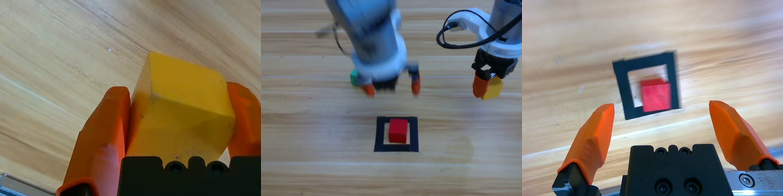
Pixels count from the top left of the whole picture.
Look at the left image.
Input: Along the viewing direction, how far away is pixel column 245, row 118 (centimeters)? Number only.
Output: 11
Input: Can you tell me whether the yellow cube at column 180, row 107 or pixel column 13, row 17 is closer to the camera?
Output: yellow cube at column 180, row 107
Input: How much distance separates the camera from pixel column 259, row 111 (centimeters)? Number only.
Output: 11
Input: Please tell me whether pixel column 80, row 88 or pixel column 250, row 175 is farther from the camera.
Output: pixel column 80, row 88
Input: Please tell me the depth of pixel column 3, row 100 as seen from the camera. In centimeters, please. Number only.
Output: 28
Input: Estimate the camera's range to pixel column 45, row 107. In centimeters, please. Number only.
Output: 28
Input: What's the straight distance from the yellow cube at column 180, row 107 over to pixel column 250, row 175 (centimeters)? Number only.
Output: 4
